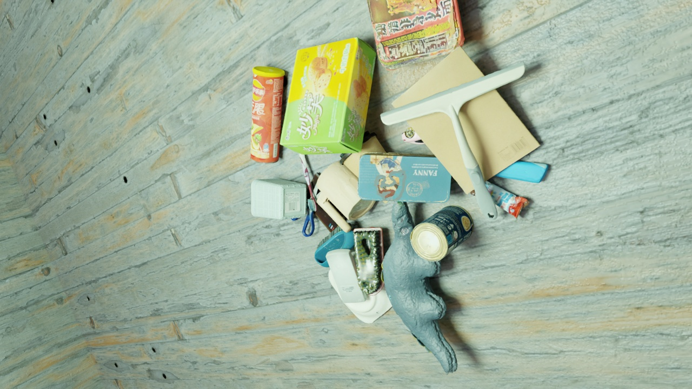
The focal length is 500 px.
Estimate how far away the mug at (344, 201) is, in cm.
105.2
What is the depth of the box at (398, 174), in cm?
92.1
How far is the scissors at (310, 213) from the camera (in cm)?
116.4
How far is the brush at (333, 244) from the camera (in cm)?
111.9
